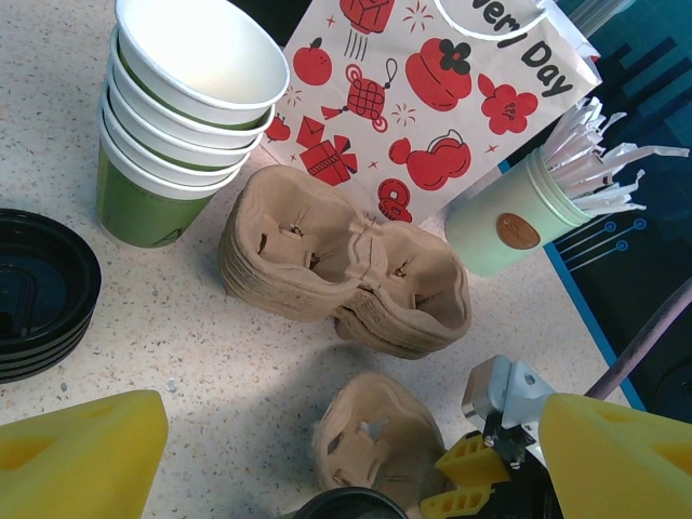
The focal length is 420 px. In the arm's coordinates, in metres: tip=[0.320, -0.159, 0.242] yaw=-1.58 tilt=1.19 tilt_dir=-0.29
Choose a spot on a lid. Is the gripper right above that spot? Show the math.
Lid: pixel (49, 265)
Spot straight below the gripper: (134, 505)
Offset right in the image ≈ -0.091 m
Offset up in the image ≈ 0.116 m
Image right, in the arm's axes = (cos(yaw), sin(yaw)) = (cos(-1.58), sin(-1.58)) = (-0.009, -1.000)
Image up, in the arm's axes = (-sin(yaw), cos(yaw)) = (1.000, -0.009)
Move = offset right * image right + offset up * image up = -0.091 * (-0.009, -1.000) + 0.116 * (1.000, -0.009) = (0.117, 0.090) m
New position = tip + move = (0.320, -0.159) + (0.117, 0.090) = (0.437, -0.069) m
Length of the move = sqrt(0.117^2 + 0.090^2) = 0.148 m
Lined up (within 0.02 m)? 0.148 >= 0.02, so no
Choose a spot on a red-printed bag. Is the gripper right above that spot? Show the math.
Red-printed bag: pixel (412, 96)
Spot straight below the gripper: (134, 505)
Offset right in the image ≈ 0.106 m
Offset up in the image ≈ 0.300 m
Image right, in the arm's axes = (cos(yaw), sin(yaw)) = (cos(-1.58), sin(-1.58)) = (-0.009, -1.000)
Image up, in the arm's axes = (-sin(yaw), cos(yaw)) = (1.000, -0.009)
Move = offset right * image right + offset up * image up = 0.106 * (-0.009, -1.000) + 0.300 * (1.000, -0.009) = (0.299, -0.109) m
New position = tip + move = (0.320, -0.159) + (0.299, -0.109) = (0.619, -0.268) m
Length of the move = sqrt(0.299^2 + (-0.109)^2) = 0.318 m
Lined up (within 0.02 m)? 0.318 >= 0.02, so no
